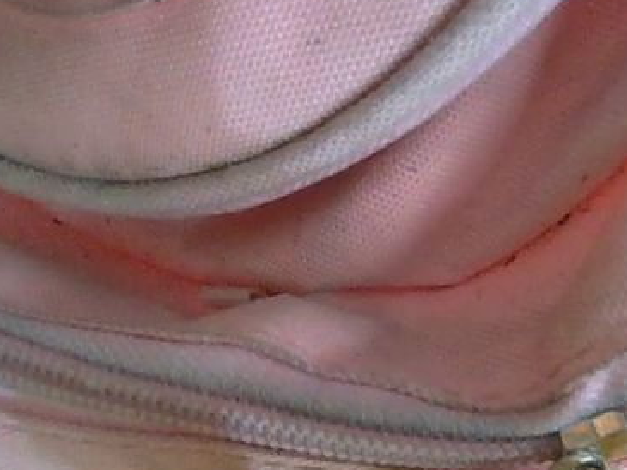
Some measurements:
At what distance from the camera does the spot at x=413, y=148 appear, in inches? 3.4in
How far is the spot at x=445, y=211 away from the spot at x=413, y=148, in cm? 1.0cm
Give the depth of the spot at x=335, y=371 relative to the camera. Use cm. 8.5cm
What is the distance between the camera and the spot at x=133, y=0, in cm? 8.4cm
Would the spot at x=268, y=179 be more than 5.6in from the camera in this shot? nope
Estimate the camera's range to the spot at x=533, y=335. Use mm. 82mm
